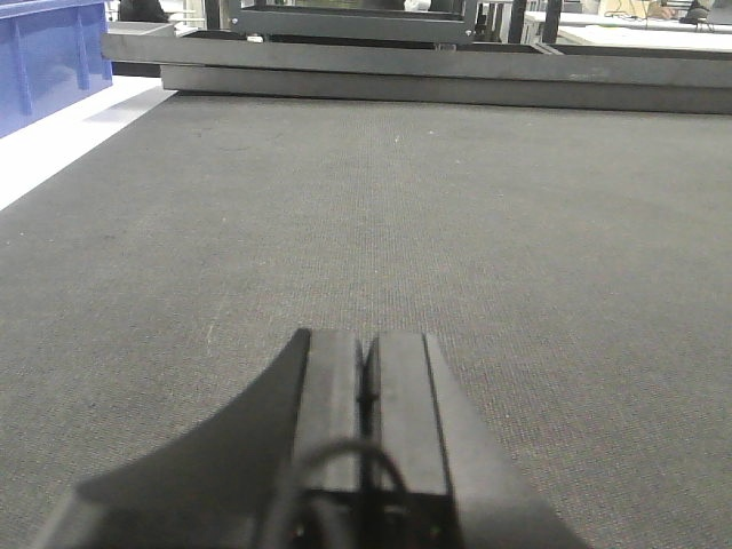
Prompt: Tell me the distance from the camera to point (370, 334). Answer in centimetres.
Response: The depth is 35.8 cm.

Prompt: Depth of point (378, 104) minus depth of point (606, 292) in centimetres?
Response: It's 50.6 cm deeper.

Prompt: Work out how far point (31, 88) is from the camera's viewpoint. Answer in centimetres.
Response: Roughly 84.7 cm from the viewpoint.

Prompt: How far does the camera sit from point (312, 252) in centimetres?
Response: Point (312, 252) sits about 45.9 cm away.

Prompt: Point (84, 292) is how far from the camera in centimetres?
Response: Looks like 39.5 cm.

